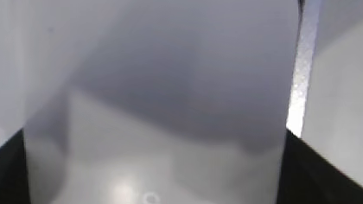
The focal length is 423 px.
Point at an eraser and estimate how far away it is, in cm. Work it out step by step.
Location: (158, 110)
Edges: (33, 113), (286, 113)
Size in the image = 286 - 33 = 253 px
True size ≈ 5.6 cm
Distance = focal length * true size / size in the image = 423 * 5.6 / 253 = 9.4 cm
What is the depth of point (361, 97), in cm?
13.7
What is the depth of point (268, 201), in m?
0.10
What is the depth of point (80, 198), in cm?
10.2
